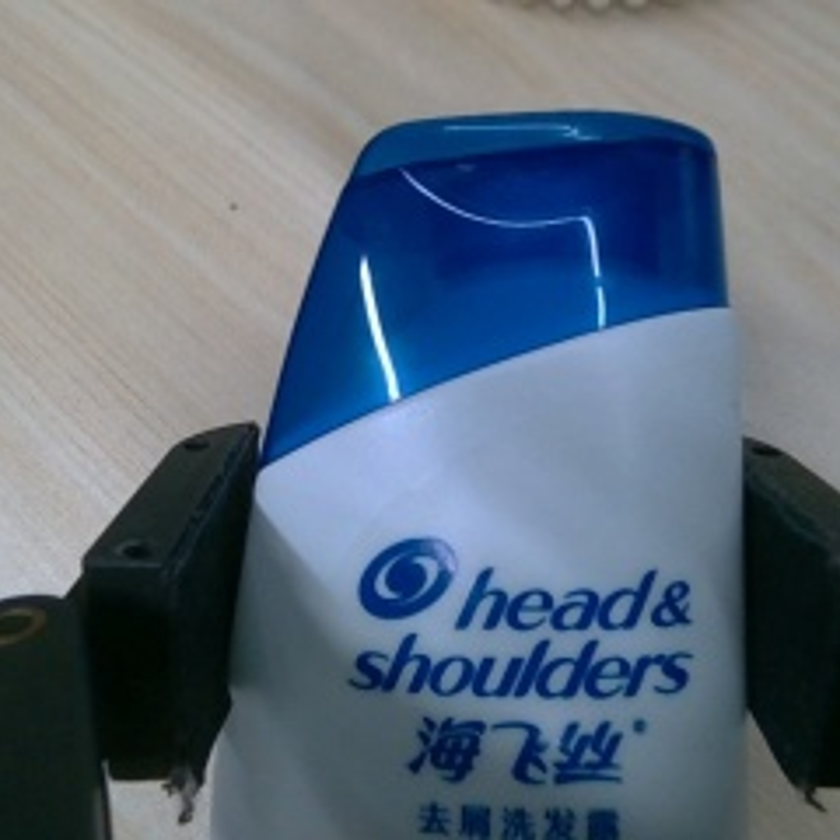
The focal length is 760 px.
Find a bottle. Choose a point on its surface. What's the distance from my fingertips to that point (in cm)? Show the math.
Where the fingertips would meet: at (453, 478), depth ≈ 11.2 cm
Bottle: at (491, 673), depth ≈ 7.4 cm
Ahead = object depth − fingertip depth = 7.4 − 11.2 = -3.8 cm
Right of the fingertips ≈ 0.1 cm
Down from the fingertips ≈ 1.6 cm
Distance = √(ahead² + right² + down²) = √((-3.8)² + 0.1² + 1.6²) = 4.1 cm
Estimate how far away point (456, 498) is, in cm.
7.6
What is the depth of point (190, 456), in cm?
9.0
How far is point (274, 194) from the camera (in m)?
0.152
